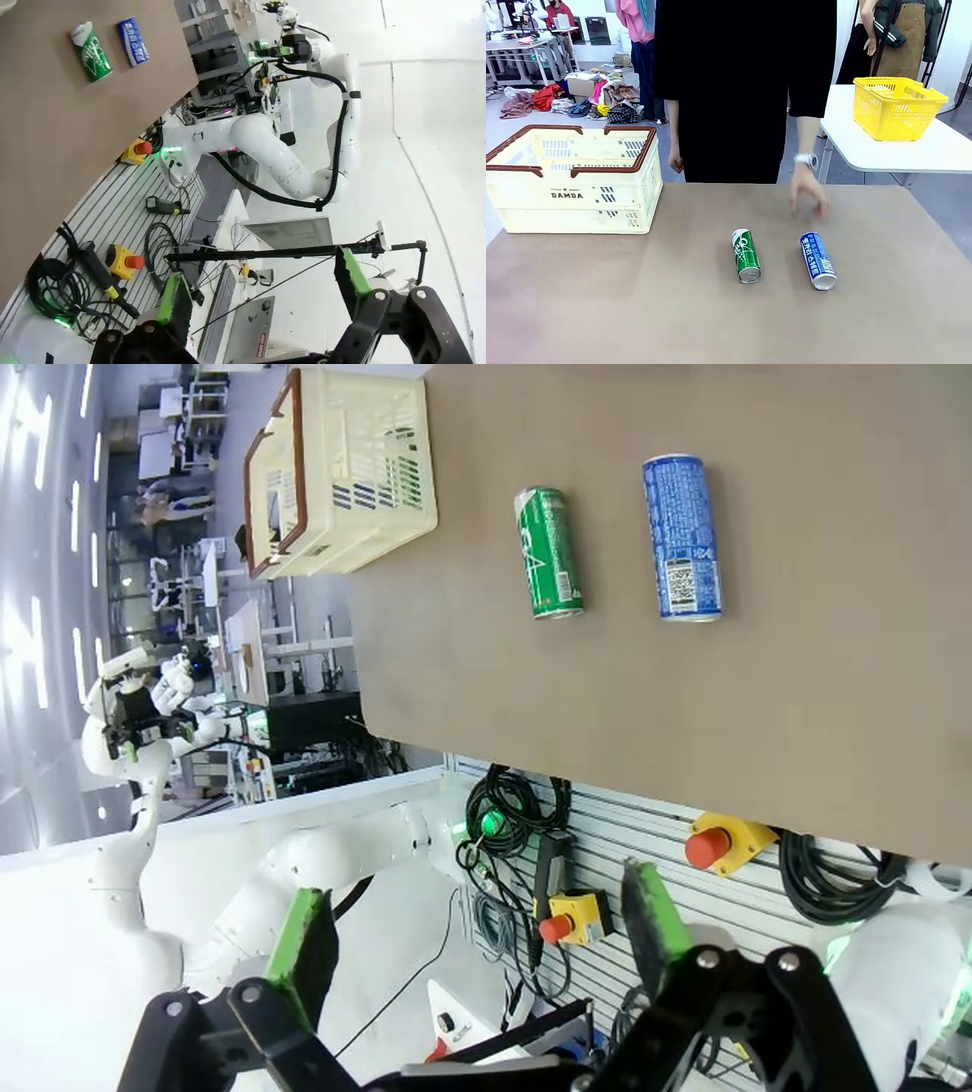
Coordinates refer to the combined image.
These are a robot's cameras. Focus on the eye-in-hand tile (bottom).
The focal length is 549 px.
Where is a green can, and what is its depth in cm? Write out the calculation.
Pixel: (550, 552)
Endpoints: (521, 557), (572, 548)
Size in the image = √((572 − 521)² + (557 − 548)²) = 52 px
Real size ≈ 5.1 cm
Depth = focal length × real size / size in the image = 549 × 5.1 / 52 = 53.8 cm
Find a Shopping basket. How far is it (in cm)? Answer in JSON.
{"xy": [348, 469], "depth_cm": 66.8}
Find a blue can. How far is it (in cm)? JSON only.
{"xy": [681, 536], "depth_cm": 38.9}
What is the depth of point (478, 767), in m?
1.042
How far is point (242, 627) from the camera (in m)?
2.910
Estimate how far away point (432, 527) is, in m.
0.760
